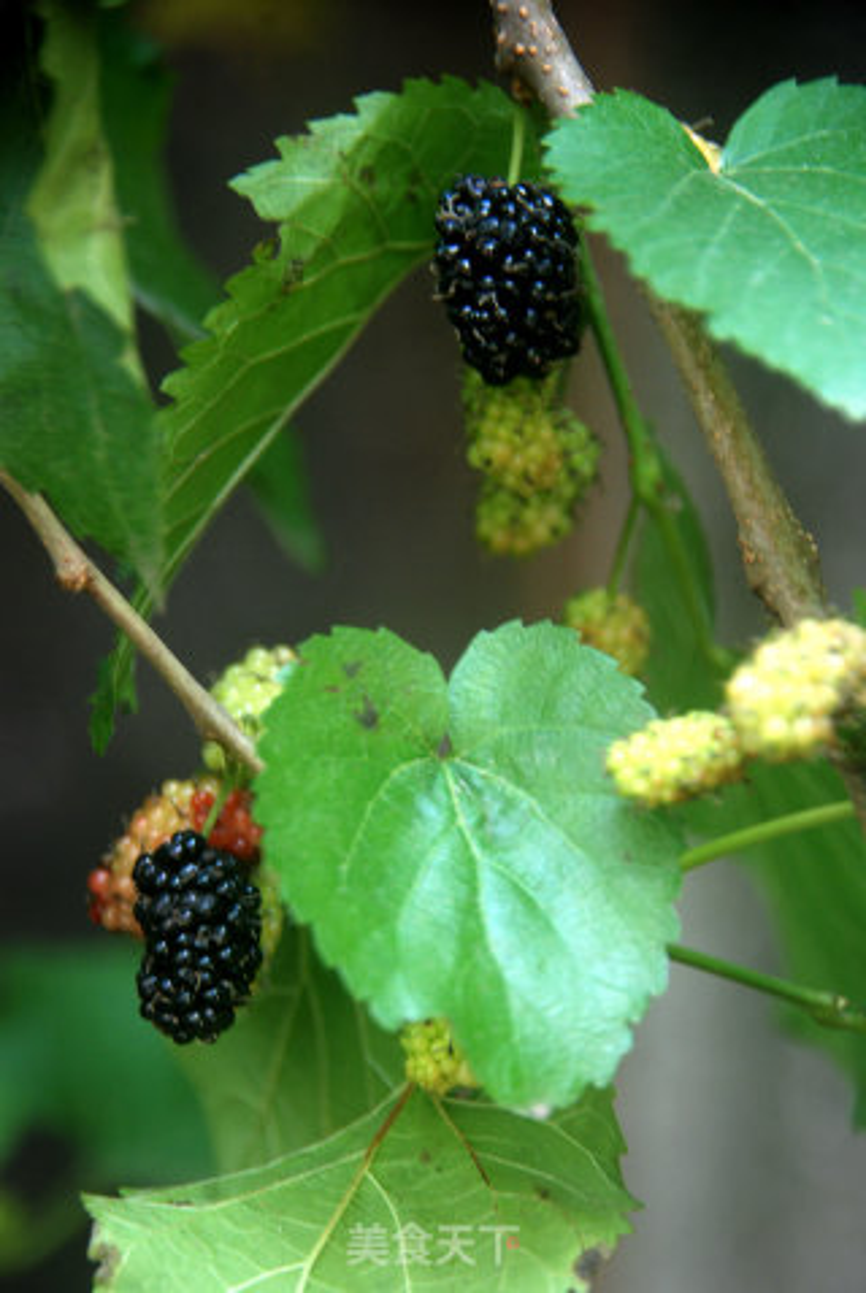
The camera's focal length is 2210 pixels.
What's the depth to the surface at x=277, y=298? 24.4 cm
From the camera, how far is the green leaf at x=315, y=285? 24.9 cm
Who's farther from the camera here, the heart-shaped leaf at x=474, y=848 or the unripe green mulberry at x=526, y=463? the unripe green mulberry
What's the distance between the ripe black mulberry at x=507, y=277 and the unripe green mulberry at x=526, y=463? 2.9 cm
